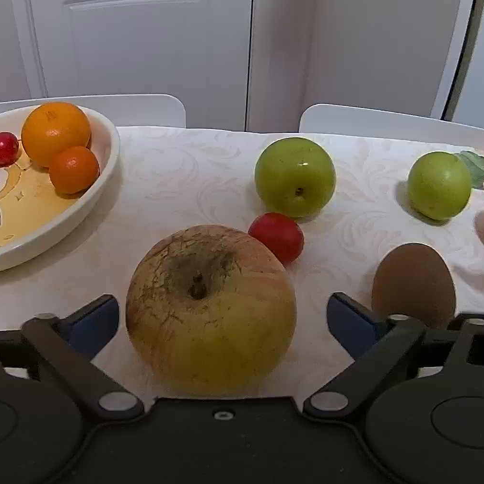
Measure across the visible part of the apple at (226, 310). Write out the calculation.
Actual span ≈ 6.4 cm
Edge pixels: (125, 310), (296, 310)
Span in pixels = 296 − 125 = 171 px
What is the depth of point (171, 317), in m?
0.120
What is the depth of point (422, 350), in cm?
8.4
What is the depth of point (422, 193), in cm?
23.3
